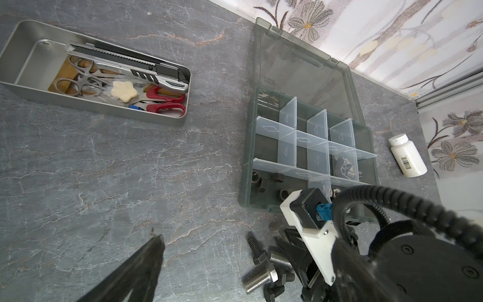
(1) how far to strafe and how far to raise or lower to aim at the shallow steel tray at (105,111)
Use cm.
Solution: left: 18.8 / up: 2.9
(2) How far must you still advance to be level with the shallow steel tray at (105,111)? Use cm. Just the number.
Solution: 16.0
